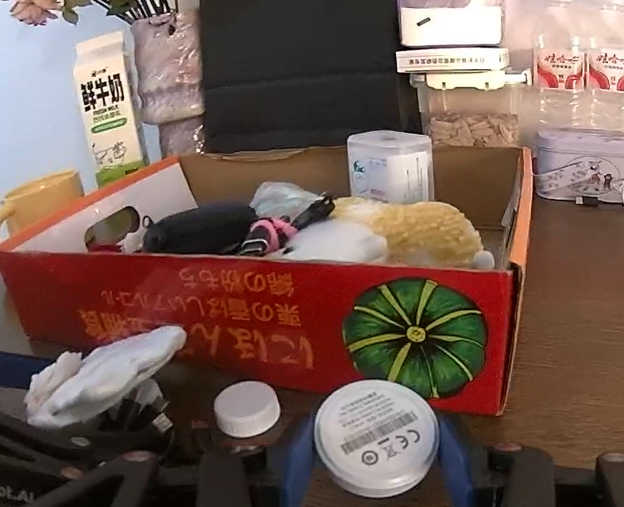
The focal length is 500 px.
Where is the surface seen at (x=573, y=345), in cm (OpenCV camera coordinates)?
(14.0, 4.8, 24.0)

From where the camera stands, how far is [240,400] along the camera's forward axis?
221mm

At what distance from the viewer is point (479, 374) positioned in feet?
0.630

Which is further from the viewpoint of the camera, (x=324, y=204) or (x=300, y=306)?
(x=324, y=204)

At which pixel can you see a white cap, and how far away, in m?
(248, 407), 0.217 m

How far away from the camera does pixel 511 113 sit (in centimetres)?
47.0

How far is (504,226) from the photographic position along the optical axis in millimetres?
381

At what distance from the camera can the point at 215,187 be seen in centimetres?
48.8

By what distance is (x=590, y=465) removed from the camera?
0.163 m

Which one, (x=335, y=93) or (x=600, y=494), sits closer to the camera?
(x=600, y=494)

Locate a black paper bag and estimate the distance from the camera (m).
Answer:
(307, 31), 0.528 m

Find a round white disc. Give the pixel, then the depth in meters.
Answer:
(375, 438), 0.128 meters

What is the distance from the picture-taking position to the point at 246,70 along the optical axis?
58.4 centimetres

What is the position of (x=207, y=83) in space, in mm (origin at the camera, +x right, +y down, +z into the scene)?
(-138, -221, 615)

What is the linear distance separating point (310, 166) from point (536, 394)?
28.7cm

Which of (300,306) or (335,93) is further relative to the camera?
(335,93)

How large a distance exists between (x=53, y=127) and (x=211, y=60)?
1.718ft

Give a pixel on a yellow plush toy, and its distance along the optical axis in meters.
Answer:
[415,225], 0.279 meters

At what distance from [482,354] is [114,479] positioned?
0.492ft

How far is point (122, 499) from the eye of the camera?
0.231ft

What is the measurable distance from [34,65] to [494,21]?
903 millimetres
